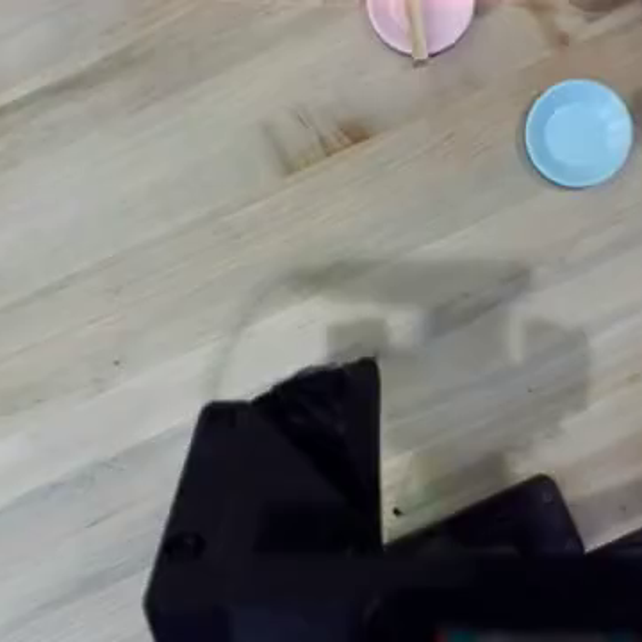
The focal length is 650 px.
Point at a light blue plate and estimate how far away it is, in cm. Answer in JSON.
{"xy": [580, 122], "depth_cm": 48.7}
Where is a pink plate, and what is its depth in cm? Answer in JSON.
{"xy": [393, 25], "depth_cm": 48.3}
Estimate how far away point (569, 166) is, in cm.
48.7
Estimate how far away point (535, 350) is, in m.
0.50
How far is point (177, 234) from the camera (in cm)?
49.4
